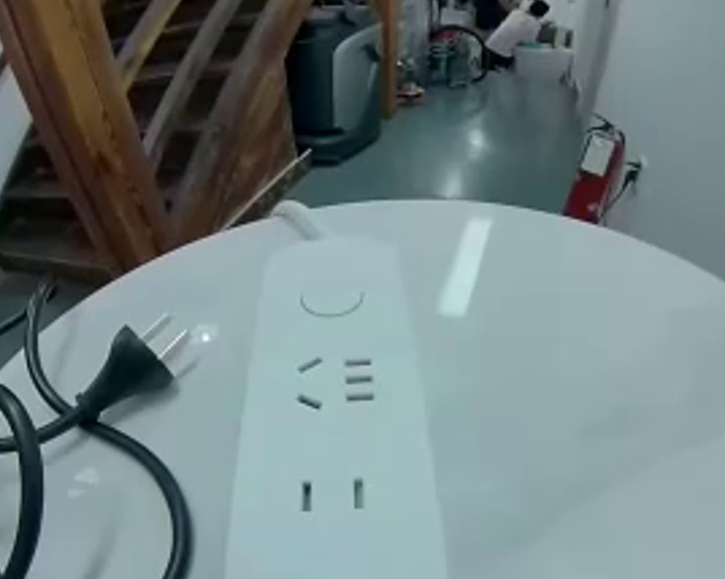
Report the depth value at the spot at pixel (271, 377). [cm]
About 11.1 cm.
For this photo, is the spot at pixel (158, 420) or the spot at pixel (461, 82) closer to the camera?
The spot at pixel (158, 420).
Estimate the distance that separates the spot at pixel (447, 271) and the spot at pixel (158, 420). [cm]
About 14.8 cm.
What is the distance between the camera and the spot at pixel (639, 263)? [cm]
About 20.0 cm.
How far would I have to move to get from the spot at pixel (639, 263) to the spot at pixel (461, 82) in a straight line? [cm]
About 360.3 cm.
Determine whether the spot at pixel (144, 542) or the spot at pixel (60, 363) is closer to the camera.
The spot at pixel (144, 542).
